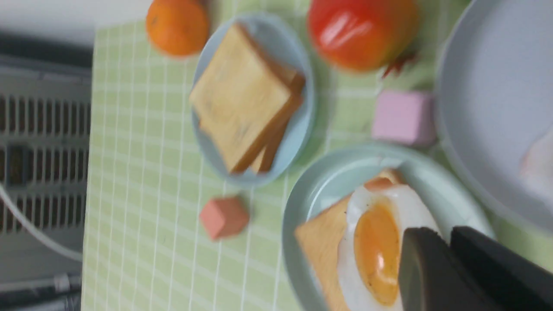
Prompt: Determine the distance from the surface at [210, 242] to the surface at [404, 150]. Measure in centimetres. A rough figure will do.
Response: around 29 centimetres

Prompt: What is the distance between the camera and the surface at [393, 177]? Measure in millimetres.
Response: around 293 millimetres

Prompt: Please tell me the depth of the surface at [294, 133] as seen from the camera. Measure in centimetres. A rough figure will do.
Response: around 38 centimetres

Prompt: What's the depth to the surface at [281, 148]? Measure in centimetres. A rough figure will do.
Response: around 40 centimetres

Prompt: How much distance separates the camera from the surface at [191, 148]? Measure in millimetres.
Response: around 506 millimetres

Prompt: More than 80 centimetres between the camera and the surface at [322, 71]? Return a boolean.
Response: false

